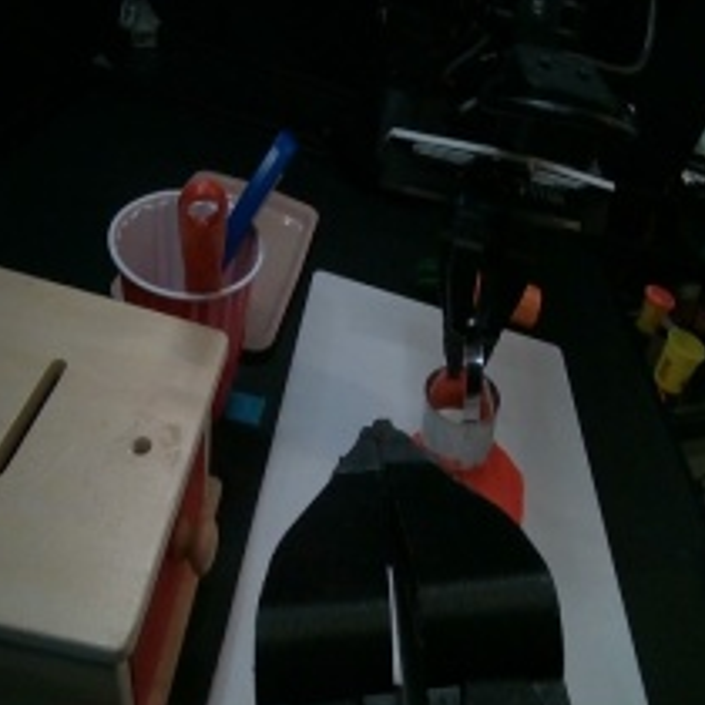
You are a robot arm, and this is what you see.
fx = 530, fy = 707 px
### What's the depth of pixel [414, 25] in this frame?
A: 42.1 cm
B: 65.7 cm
B

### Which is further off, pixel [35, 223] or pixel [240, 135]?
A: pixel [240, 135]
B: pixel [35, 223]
A

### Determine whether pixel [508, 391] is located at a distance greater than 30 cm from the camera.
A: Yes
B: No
A

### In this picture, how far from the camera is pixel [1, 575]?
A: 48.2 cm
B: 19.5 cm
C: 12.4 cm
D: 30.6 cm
B

